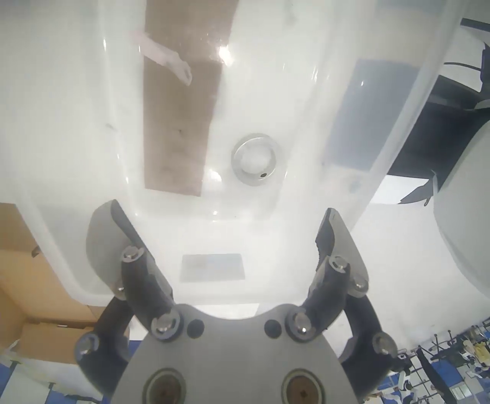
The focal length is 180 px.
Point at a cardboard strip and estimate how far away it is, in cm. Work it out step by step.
Location: (176, 126)
Endpoints: (142, 94), (216, 98)
Span in pixels = √((216 − 142)² + (98 − 94)²) = 74 px
Physical span ≈ 6.4 cm
Distance = focal length × physical span / span in pixels = 180 × 6.4 / 74 = 15.6 cm
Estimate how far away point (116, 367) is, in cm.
5.9
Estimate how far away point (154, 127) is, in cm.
17.0
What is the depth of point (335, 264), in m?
0.081
